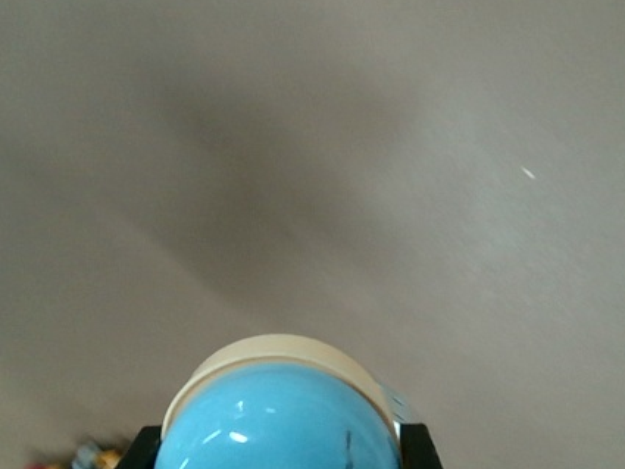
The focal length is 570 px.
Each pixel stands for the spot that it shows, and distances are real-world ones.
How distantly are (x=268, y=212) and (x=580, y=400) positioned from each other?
0.666ft

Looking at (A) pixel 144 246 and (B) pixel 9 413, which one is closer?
(A) pixel 144 246

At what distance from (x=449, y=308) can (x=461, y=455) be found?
3.50 inches

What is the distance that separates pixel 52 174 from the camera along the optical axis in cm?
32.3

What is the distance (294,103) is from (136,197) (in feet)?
0.340

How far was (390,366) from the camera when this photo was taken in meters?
0.322

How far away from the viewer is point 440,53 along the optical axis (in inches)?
11.43

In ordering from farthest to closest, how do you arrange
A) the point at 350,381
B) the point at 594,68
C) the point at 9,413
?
the point at 9,413, the point at 594,68, the point at 350,381

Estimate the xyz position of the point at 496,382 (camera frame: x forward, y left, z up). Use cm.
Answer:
(31.7, -10.3, -8.4)

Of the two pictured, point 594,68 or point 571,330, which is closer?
point 594,68

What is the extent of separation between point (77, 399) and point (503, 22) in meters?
0.323

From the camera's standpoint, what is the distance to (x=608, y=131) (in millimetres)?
288

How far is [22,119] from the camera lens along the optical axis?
1.048ft

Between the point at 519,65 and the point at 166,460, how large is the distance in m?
0.251

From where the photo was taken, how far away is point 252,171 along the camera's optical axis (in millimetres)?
311

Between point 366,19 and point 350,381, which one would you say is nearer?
point 350,381

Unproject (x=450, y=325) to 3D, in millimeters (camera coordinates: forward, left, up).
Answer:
(314, -77, -51)

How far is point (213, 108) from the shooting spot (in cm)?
30.7

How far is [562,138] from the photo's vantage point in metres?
0.291

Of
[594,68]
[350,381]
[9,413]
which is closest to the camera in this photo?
[350,381]

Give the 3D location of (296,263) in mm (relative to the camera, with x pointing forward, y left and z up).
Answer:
(317, 9, -16)

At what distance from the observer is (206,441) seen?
124mm

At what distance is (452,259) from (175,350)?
16.7cm
